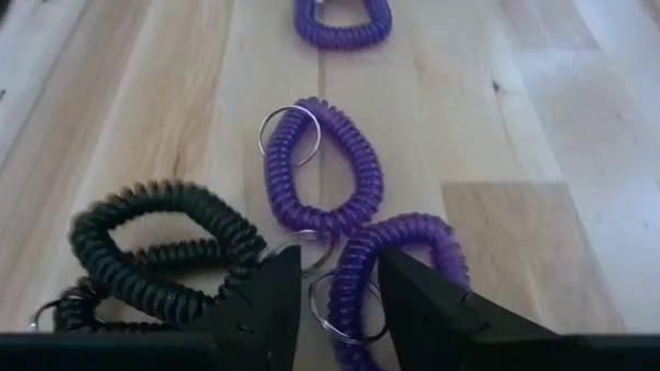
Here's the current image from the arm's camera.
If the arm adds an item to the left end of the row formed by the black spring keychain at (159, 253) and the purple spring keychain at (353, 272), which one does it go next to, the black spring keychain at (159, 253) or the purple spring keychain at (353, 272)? The black spring keychain.
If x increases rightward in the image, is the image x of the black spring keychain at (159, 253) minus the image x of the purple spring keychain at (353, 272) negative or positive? Negative.
